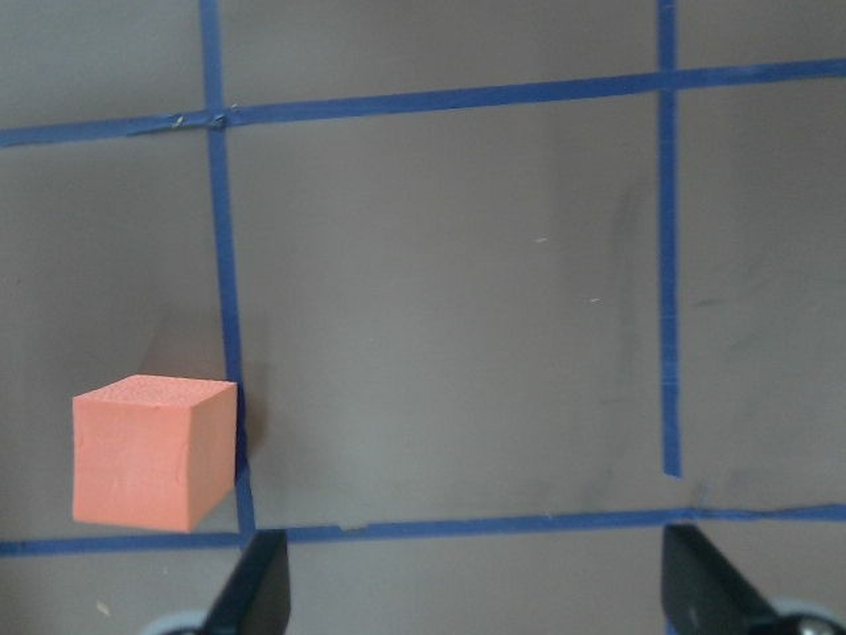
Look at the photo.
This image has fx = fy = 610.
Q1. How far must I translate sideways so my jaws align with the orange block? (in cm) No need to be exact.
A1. left: 14

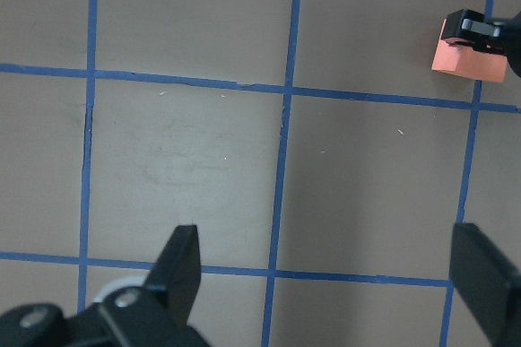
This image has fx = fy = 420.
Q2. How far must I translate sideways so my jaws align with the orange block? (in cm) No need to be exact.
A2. right: 16

